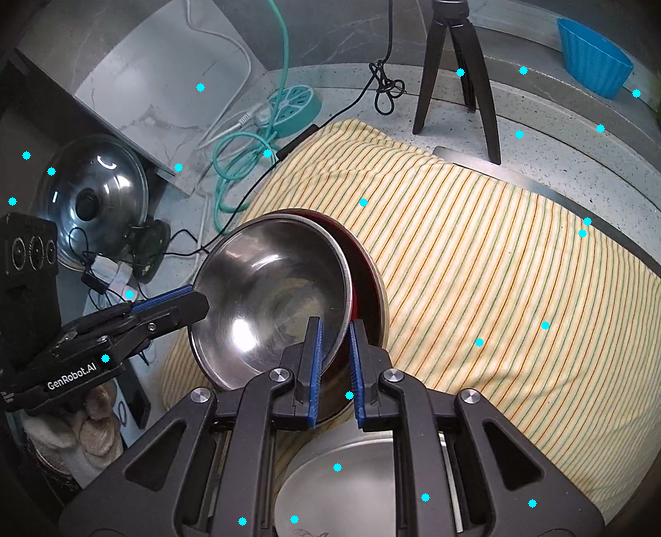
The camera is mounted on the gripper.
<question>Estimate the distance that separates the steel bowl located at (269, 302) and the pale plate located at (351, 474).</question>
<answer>That's roughly 14.1 cm.</answer>
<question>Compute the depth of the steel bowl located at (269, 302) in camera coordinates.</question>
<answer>About 16.8 cm.</answer>
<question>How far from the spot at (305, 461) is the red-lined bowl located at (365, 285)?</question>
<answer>It's about 11.6 cm.</answer>
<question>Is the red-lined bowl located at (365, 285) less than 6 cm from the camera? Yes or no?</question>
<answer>no</answer>
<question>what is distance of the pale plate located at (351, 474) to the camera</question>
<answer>Approximately 13.4 cm.</answer>
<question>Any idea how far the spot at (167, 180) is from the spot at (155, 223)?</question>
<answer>~8.6 cm</answer>
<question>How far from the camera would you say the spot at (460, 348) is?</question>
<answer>I'd say 14.9 cm.</answer>
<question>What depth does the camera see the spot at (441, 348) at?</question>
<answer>It's about 15.4 cm away.</answer>
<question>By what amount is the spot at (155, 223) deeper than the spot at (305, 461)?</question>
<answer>About 28.2 cm.</answer>
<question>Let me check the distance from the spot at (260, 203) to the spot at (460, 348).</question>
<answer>Somewhere around 23.3 cm.</answer>
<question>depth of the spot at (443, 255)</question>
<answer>Around 17.6 cm.</answer>
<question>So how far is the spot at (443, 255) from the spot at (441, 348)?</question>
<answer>approx 6.8 cm</answer>
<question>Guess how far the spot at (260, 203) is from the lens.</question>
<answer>It's about 26.3 cm away.</answer>
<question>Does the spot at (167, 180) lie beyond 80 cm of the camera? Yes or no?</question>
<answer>no</answer>
